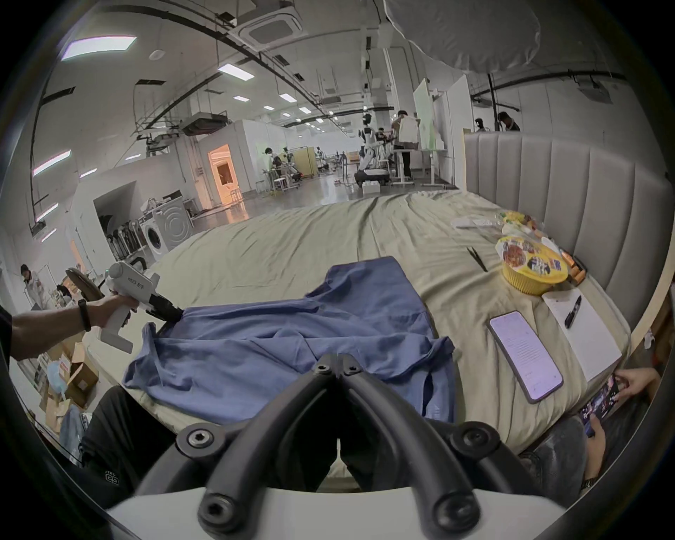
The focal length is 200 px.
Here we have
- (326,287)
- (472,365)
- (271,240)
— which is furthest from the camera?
(271,240)

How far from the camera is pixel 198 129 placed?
15.014 ft

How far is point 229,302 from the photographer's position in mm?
445

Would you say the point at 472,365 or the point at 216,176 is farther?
the point at 216,176

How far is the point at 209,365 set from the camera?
10.40 inches

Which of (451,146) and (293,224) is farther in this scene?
(451,146)

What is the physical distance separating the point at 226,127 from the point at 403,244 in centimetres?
811.7

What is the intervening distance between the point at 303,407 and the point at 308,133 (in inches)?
313.61

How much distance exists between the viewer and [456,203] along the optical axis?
770 millimetres

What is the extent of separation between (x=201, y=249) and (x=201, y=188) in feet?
24.390

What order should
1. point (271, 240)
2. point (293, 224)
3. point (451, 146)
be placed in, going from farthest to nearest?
point (451, 146) > point (293, 224) > point (271, 240)

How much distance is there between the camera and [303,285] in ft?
1.487

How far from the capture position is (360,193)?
11.683ft

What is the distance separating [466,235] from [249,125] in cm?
795.1

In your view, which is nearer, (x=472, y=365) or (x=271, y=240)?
(x=472, y=365)

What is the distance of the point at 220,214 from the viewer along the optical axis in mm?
4966

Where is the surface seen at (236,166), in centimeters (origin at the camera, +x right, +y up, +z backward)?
(-367.1, 378.6, -603.9)

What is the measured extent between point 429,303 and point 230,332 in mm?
383

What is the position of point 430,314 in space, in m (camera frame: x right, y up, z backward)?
(0.160, -0.077, -0.315)

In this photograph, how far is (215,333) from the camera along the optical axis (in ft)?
1.129

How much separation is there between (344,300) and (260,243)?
515mm

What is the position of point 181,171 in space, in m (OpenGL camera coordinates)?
(-5.918, 3.737, -5.409)

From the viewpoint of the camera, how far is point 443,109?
240.8cm
